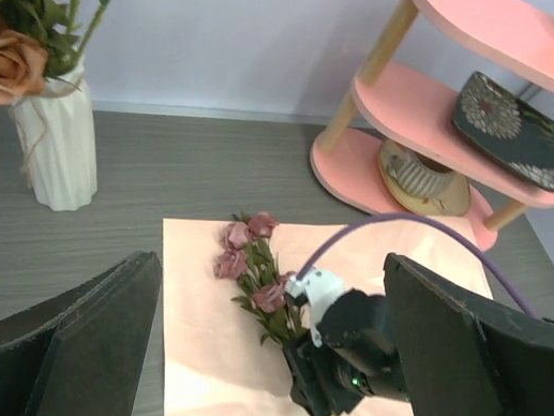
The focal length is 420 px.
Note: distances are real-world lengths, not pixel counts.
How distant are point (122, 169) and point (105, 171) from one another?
0.025 meters

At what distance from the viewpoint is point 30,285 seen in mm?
523

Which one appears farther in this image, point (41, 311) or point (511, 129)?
point (511, 129)

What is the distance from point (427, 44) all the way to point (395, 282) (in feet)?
2.529

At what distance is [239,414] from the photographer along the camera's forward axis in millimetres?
517

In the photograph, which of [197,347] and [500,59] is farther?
[197,347]

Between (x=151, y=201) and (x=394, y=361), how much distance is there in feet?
1.407

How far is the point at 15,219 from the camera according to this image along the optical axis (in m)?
0.561

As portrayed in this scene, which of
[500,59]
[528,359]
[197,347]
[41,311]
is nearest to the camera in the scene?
[528,359]

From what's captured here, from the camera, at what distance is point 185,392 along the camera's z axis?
0.511m

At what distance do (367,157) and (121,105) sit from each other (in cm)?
45.1

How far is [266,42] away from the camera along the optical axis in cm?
70.0

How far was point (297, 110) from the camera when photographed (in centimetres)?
86.1

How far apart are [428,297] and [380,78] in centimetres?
61.4

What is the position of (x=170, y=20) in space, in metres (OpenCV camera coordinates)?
(-0.159, -0.280, 0.627)

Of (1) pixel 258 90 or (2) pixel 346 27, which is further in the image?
(1) pixel 258 90

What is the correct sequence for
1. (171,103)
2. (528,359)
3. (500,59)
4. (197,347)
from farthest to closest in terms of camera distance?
(171,103)
(197,347)
(500,59)
(528,359)

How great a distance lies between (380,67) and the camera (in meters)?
0.615

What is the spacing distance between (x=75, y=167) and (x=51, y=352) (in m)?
0.494

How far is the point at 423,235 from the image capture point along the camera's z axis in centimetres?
71.9

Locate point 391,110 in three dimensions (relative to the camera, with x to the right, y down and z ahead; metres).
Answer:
(0.171, -0.145, 0.625)

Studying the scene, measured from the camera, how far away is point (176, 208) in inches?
25.46

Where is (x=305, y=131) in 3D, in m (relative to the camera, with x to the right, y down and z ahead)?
(0.057, -0.151, 0.831)
